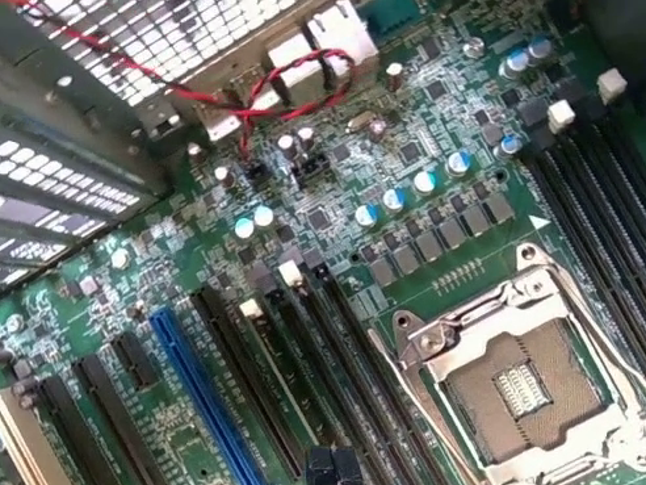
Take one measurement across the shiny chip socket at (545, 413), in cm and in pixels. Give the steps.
Physical size ≈ 8.3 cm
Opposite edges: (481, 295), (580, 479)
Size in pixels = √((580 − 481)² + (479 − 295)²) = 209 px
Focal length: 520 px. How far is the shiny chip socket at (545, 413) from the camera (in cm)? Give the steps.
Distance from the camera = focal length × physical size ÷ size in pixels = 520 × 8.3 ÷ 209 = 20.7 cm
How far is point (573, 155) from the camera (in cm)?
19.8
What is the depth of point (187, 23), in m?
0.155
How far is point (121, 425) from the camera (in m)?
0.224
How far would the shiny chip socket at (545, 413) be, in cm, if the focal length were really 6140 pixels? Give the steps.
Distance from the camera = focal length × physical size ÷ size in pixels = 6140 × 8.3 ÷ 209 = 243.8 cm
